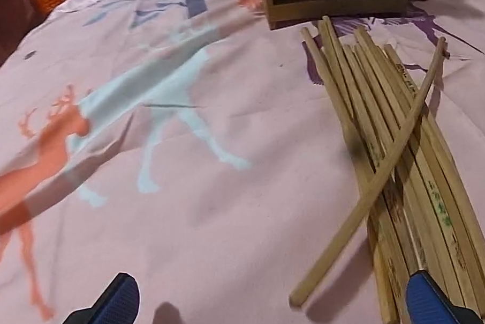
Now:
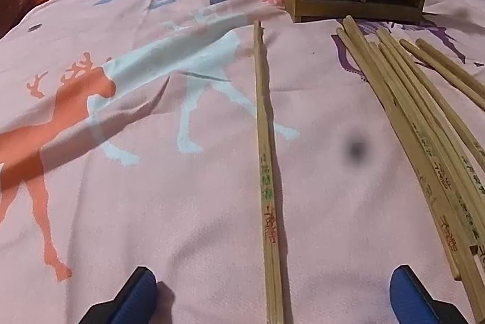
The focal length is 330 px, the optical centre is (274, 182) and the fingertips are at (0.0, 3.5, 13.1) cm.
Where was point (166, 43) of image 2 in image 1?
[137, 72]
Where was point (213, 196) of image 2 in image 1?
[166, 235]
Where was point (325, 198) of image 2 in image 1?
[267, 236]
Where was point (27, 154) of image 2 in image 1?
[14, 204]
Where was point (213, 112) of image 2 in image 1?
[174, 146]
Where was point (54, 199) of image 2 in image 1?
[38, 242]
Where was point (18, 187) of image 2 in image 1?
[11, 232]
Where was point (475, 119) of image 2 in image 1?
[452, 123]
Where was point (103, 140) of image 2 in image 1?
[79, 183]
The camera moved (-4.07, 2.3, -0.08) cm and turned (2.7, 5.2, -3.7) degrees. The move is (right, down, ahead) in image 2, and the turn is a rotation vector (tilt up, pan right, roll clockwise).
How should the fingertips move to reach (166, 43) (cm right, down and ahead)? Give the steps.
Same point in image 1: (137, 72)
Lens distortion: significant, but it mostly cancels in the depth
With the camera's turn undone = (137, 72) rotated by (-2.7, -5.2, 3.7) degrees = (110, 75)
Parallax in x = 110 - 166 = -56 px
Pixels from centre = 110 - 274 = -164 px
Depth = (focal length * move right - pixels from centre * move ahead) / parallax = (330 * (-4.07) - (-164) * (-0.08)) / (-56) = (-1343.1 - 13.12) / (-56) = -1356.22 / (-56) = 24.2 cm
Right of the camera: about -8.8 cm
Down from the camera: about -11.3 cm
From the fingertips = (right, down, depth) - fingertips = (-8.8, -11.3, 24.2) - (0.0, 3.5, 13.1) = (-8.8, -14.8, 11.1) cm
Would closing now pinch that exact spot? no
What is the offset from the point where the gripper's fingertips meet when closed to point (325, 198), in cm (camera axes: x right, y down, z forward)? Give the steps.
Same point in image 1: (267, 236)
Lens distortion: small
With the camera's turn undone = (267, 236) rotated by (-2.7, -5.2, 3.7) degrees = (233, 251)
Parallax in x = 233 - 325 = -92 px
Pixels from centre = 233 - 274 = -41 px
Depth = (focal length * move right - pixels from centre * move ahead) / parallax = (330 * (-4.07) - (-41) * (-0.08)) / (-92) = (-1343.1 - 3.28) / (-92) = -1346.38 / (-92) = 14.6 cm
Right of the camera = (x - centre x) * depth / focal length = (325 - 274) * 14.6 / 330 = 2.3 cm
Down from the camera = (y - centre y) * depth / focal length = (198 - 182) * 14.6 / 330 = 0.7 cm
From the fingertips = (right, down, depth) - fingertips = (2.3, 0.7, 14.6) - (0.0, 3.5, 13.1) = (2.3, -2.8, 1.5) cm
Would closing now pinch that exact spot? no
